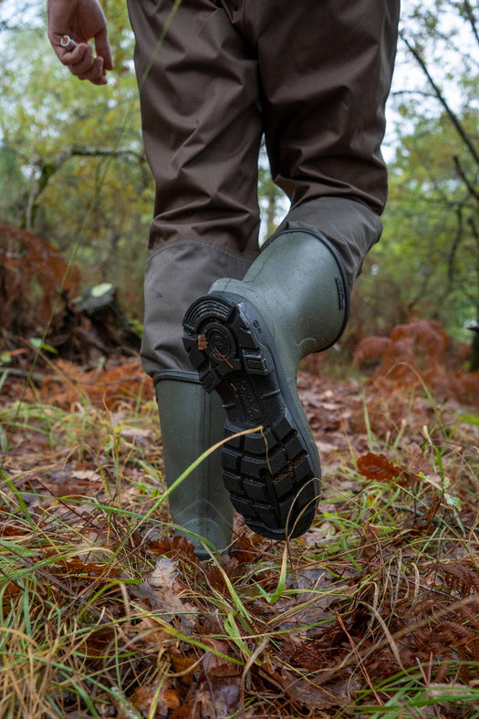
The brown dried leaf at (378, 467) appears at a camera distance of 117 cm.
